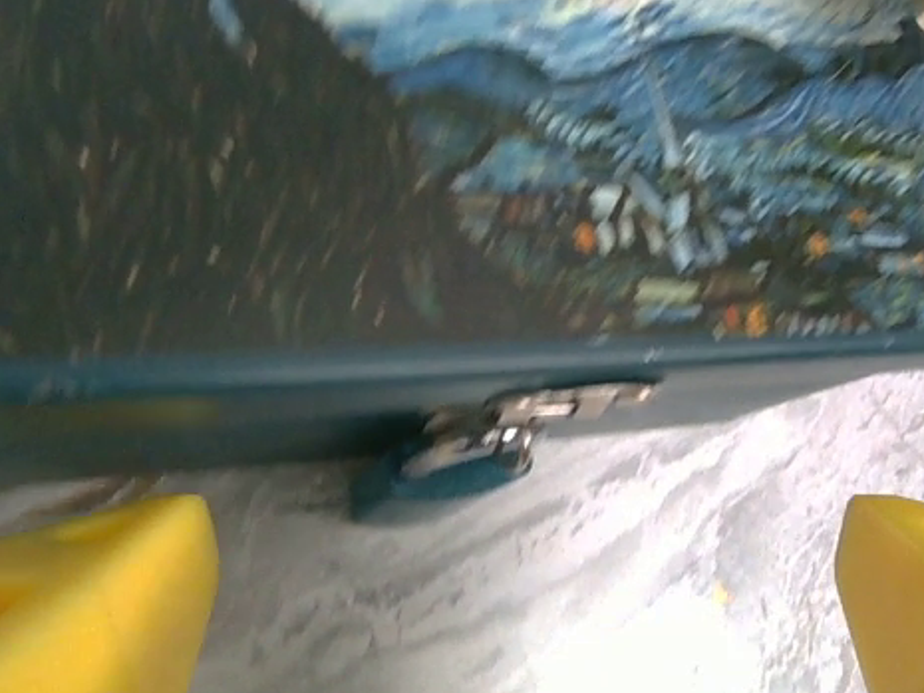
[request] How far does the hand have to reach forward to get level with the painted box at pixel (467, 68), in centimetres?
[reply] 2.0
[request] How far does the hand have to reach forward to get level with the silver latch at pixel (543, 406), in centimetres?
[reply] 0.6
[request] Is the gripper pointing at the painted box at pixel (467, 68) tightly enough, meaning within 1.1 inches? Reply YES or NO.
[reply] NO.
